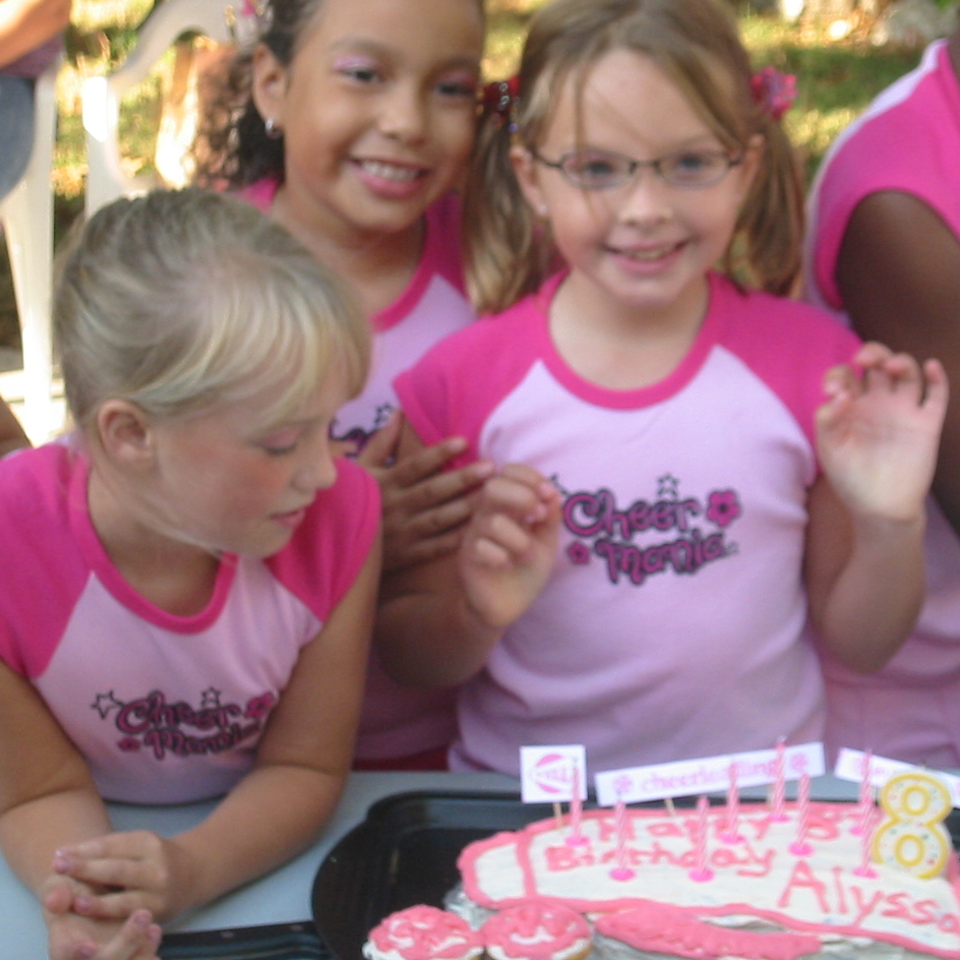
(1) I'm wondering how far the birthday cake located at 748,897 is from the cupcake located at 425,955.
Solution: ~0.6 feet.
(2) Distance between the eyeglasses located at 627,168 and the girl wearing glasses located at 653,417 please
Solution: ~0.5 feet.
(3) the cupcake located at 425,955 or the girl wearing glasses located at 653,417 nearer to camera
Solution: The cupcake.
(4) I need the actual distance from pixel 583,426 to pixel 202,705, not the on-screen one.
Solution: ~1.1 feet.
